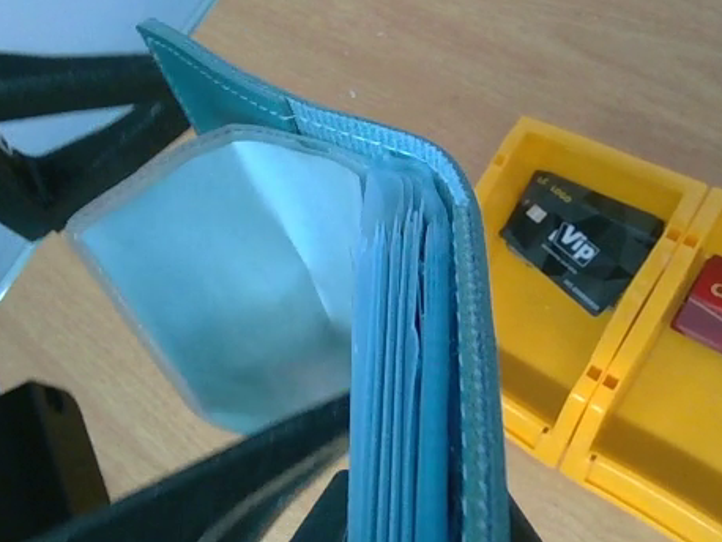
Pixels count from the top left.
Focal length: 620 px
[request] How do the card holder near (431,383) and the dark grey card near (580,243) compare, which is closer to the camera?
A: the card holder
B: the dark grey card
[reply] A
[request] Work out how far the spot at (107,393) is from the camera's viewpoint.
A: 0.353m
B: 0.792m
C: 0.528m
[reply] C
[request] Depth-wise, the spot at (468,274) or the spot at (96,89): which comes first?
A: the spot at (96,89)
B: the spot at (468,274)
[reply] B
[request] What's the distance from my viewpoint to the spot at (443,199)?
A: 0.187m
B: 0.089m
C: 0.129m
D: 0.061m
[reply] B
